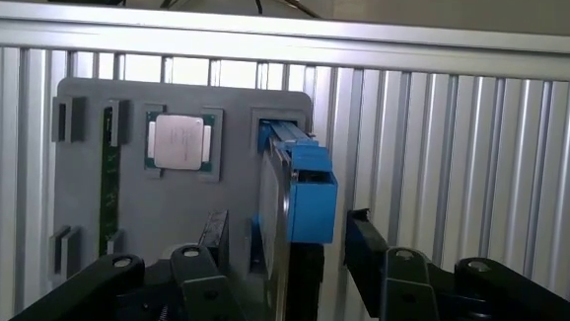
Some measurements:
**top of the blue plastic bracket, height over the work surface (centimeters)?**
15.8

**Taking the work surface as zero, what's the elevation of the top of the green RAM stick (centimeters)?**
2.7

